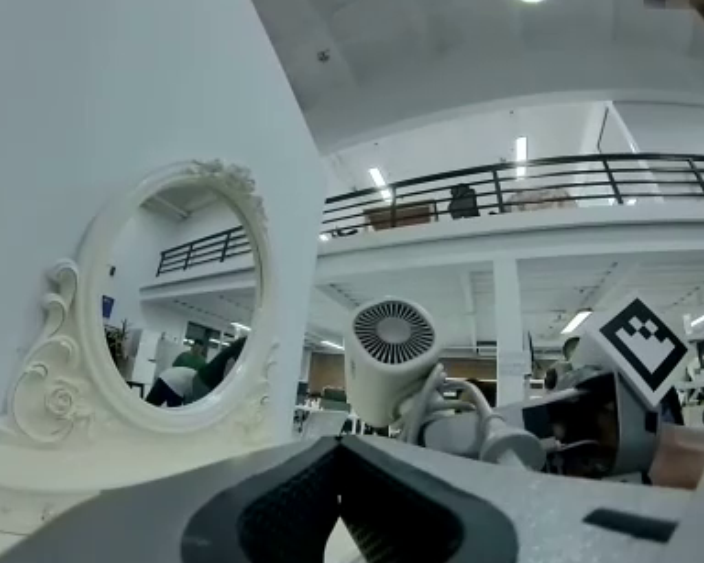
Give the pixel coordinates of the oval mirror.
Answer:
(180, 299)

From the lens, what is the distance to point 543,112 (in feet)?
12.386

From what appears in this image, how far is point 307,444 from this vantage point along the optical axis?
0.305ft

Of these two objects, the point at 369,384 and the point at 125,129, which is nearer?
the point at 369,384

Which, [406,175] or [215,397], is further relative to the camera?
[406,175]

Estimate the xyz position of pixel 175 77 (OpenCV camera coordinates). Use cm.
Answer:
(-44.6, -54.2, 55.8)

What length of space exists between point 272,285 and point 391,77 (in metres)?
4.575

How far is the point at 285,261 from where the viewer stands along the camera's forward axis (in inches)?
36.31

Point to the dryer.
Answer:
[389, 358]

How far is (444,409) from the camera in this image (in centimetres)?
17.0

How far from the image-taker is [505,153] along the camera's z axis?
4.473 meters

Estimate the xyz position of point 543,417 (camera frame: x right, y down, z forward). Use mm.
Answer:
(112, 76, 133)

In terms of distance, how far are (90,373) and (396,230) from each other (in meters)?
3.065

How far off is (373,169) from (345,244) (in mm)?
2785

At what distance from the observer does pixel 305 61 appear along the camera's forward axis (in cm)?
388.1

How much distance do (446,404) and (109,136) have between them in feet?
2.426

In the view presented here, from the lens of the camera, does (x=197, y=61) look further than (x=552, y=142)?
No

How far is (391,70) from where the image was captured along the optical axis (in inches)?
151.30

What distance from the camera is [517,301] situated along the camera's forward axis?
235.2cm
